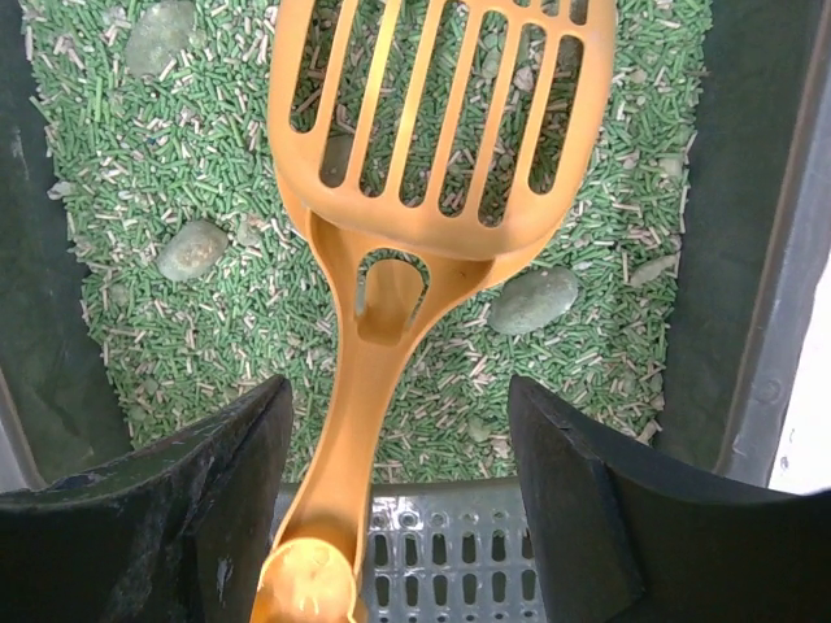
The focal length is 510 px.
1. In a left-to-right scan of the image, is the litter box @ column 757, row 240 met after or before the midpoint?
1. before
2. after
2
2. Which side of the image, left or right, is nearer to the litter box @ column 757, row 240?
1. right
2. left
1
